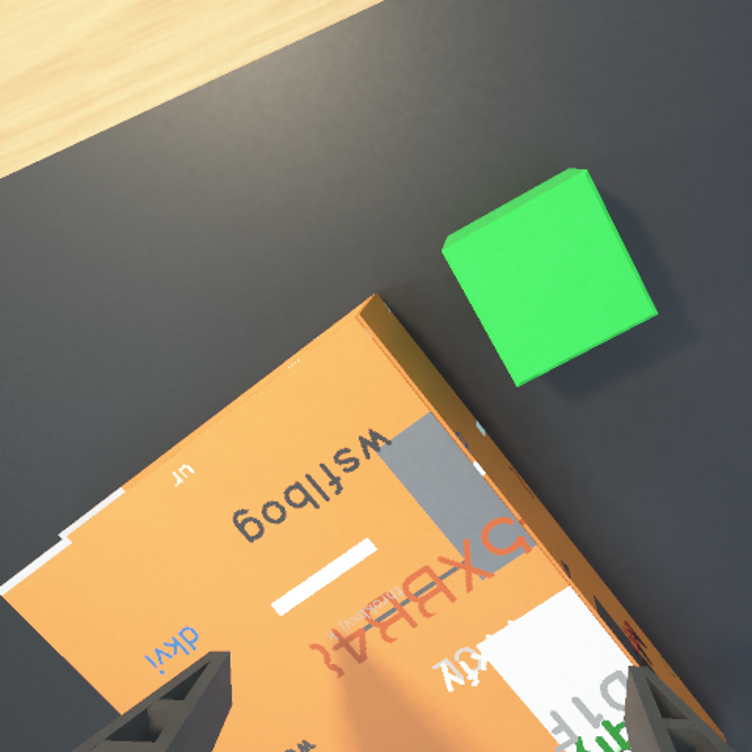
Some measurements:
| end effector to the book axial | 4.4 cm. |
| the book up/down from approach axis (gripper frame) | Up by 0.3 cm. |
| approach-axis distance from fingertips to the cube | 3.6 cm. |
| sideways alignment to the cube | Right by 2.7 cm. |
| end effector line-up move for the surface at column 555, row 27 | Right by 3.0 cm and up by 14.3 cm. |
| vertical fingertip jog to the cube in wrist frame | Up by 8.3 cm. |
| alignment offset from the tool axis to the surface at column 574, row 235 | Right by 3.2 cm and up by 9.2 cm. |
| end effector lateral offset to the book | Left by 2.5 cm. |
